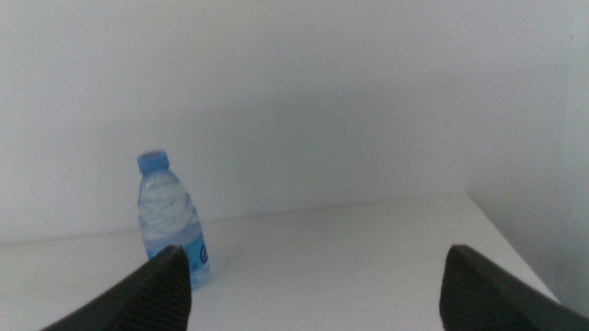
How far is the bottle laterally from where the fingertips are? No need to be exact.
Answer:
14 centimetres left, roughly.
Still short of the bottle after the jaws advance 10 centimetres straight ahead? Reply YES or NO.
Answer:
YES
